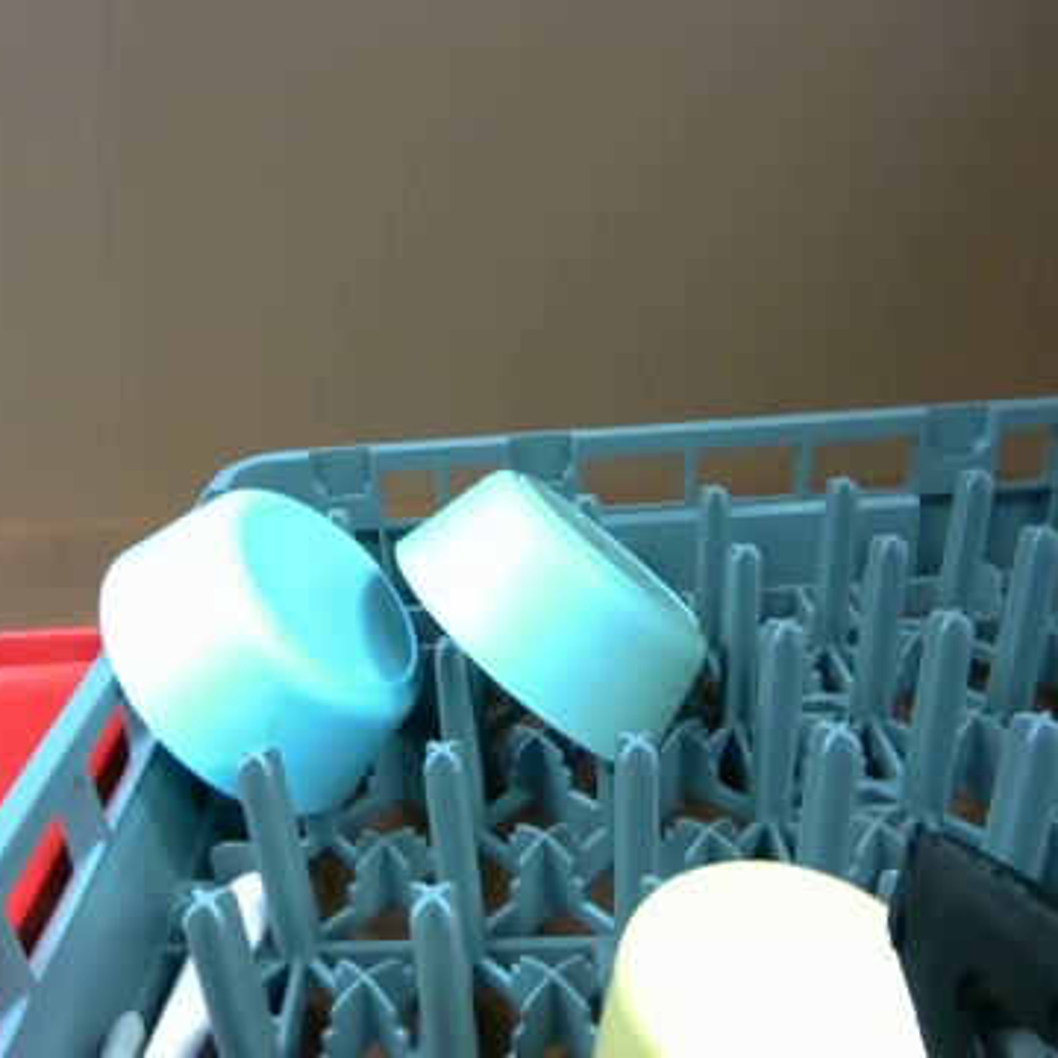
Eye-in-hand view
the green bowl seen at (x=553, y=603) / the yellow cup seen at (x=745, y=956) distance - 15 cm.
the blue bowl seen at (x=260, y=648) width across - 11 cm.
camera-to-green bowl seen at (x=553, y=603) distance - 30 cm.
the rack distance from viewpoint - 43 cm.
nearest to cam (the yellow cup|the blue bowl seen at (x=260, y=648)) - The yellow cup.
